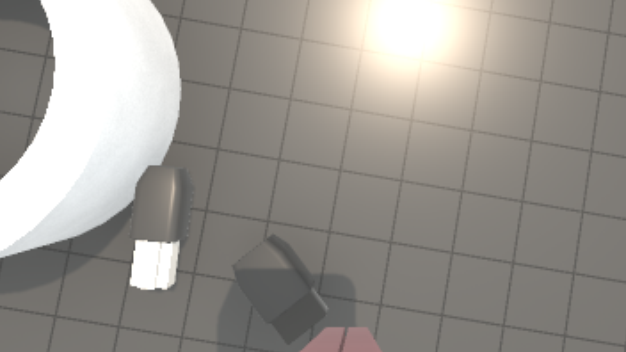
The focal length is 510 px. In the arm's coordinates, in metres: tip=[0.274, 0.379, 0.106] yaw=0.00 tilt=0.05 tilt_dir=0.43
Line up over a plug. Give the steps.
Plug: at (280, 288)
Spot straight below the gripper: (351, 290)
Error right in the picture ~ -0.021 m
Error up in the picture ~ 0.005 m
Picture right, in the arm's axes = (cos(yaw), sin(yaw)) = (cos(0.00), sin(0.00)) = (1.000, 0.000)
Picture up, in the arm's axes = (-sin(yaw), cos(yaw)) = (0.000, 1.000)
Move = error right * picture right + error up * picture up = -0.021 * (1.000, 0.000) + 0.005 * (0.000, 1.000) = (-0.021, 0.005) m
Target = tip + move = (0.274, 0.379) + (-0.021, 0.005) = (0.253, 0.384) m
Length of the move = sqrt((-0.021)**2 + 0.005**2) = 0.022 m
Lined up before moving (within 0.02 m)? 0.022 >= 0.02, so no
